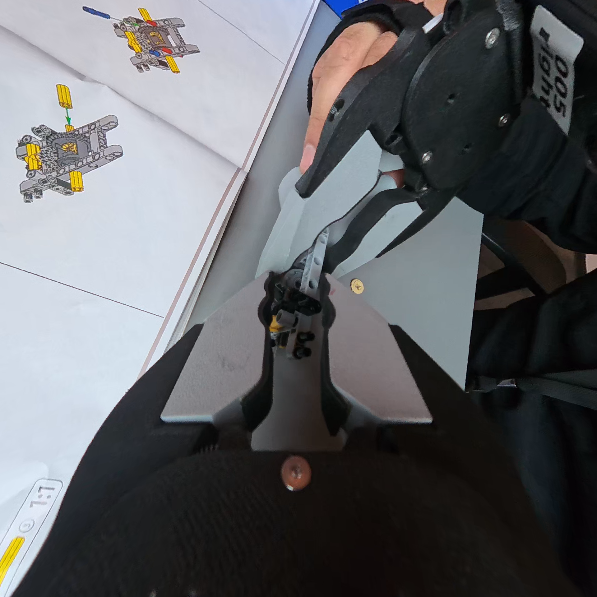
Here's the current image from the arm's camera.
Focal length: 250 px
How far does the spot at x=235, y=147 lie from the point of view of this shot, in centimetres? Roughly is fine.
19
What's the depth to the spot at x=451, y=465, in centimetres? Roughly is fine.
5
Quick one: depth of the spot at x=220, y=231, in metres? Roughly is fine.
0.16
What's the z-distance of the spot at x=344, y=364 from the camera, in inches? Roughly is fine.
3
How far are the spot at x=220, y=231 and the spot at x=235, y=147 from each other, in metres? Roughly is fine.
0.08
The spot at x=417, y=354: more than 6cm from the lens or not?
Yes.
